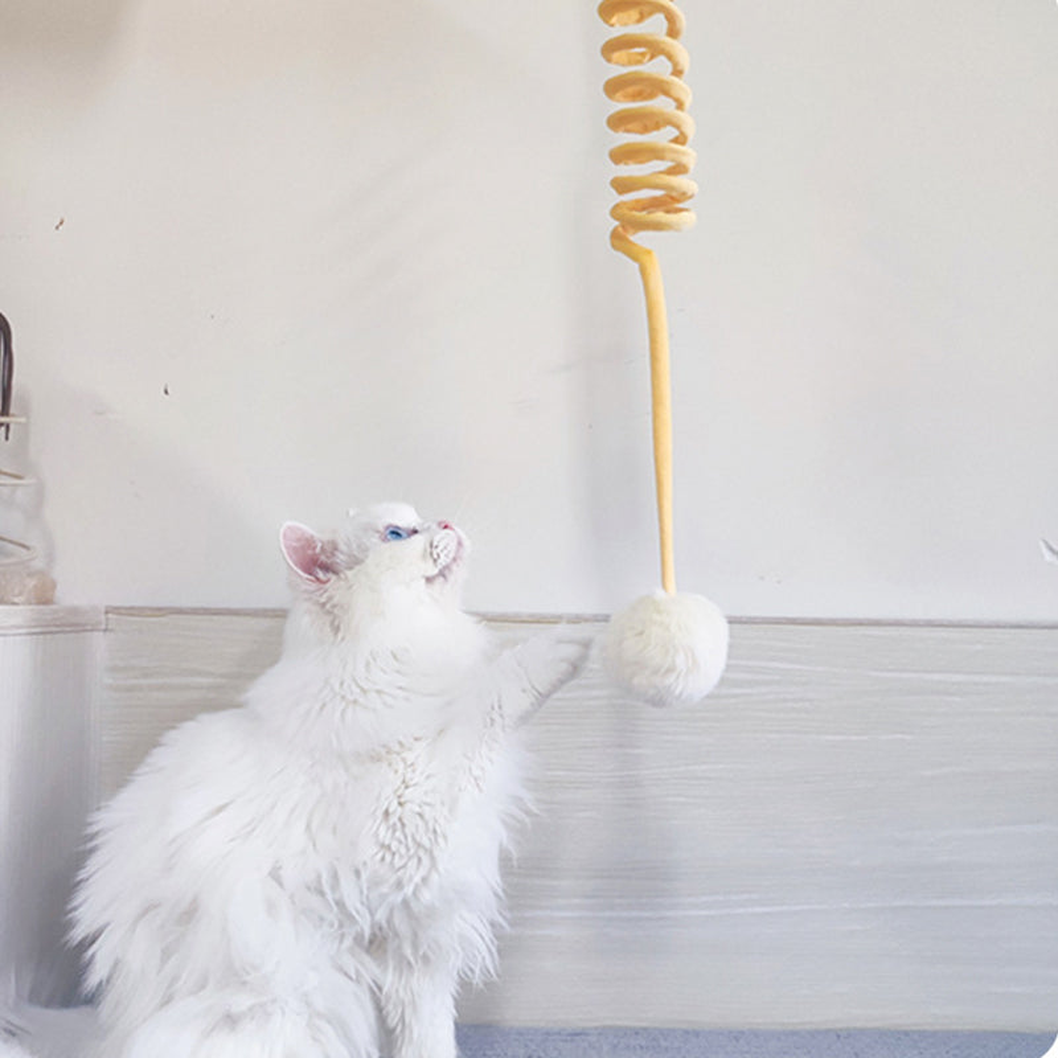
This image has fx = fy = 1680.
**Please verify whether the lens is less than 5 ft from the fuzzy plush ball near <667, 648>.**
yep

**So how far away from us is the surface at <169, 442> in this picture? Reply in plain English.**
Looks like 4.5 ft.

**How far away does the surface at <1050, 245> sit from the point where this was shot? Reply in plain English.**
Roughly 4.5 ft.

**Check whether the distance from the camera to the surface at <93, 171> exceeds 5.8 ft.**
nope

**Tell me the distance between the camera and the surface at <862, 724>. Reply in plain English.**
Depth: 4.4 ft.

**Any idea how far the surface at <93, 171> is from the fuzzy plush ball near <667, 648>? Reply in plain English.**
About 2.2 ft apart.

